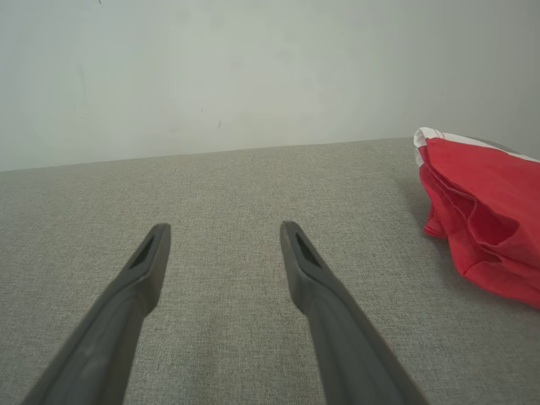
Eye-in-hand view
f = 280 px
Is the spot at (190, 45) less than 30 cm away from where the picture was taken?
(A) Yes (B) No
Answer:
(B)
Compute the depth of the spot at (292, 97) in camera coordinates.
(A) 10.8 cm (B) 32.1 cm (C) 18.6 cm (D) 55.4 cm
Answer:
(D)
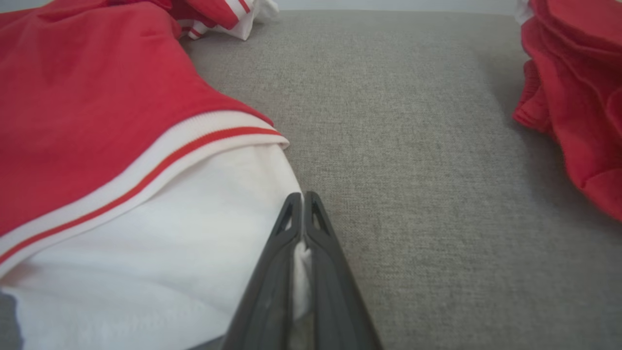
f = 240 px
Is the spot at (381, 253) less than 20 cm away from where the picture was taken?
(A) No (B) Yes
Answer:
(B)
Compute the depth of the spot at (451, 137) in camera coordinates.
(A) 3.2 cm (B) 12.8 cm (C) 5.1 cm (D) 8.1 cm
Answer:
(B)
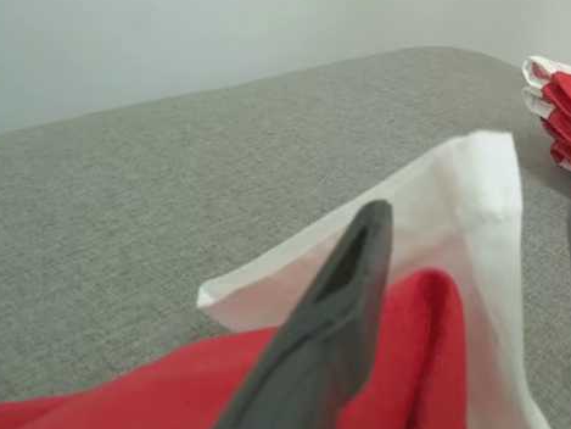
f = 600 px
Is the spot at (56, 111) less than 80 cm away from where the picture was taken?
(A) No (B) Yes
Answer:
(B)
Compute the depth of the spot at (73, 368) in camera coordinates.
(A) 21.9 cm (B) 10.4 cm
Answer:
(A)
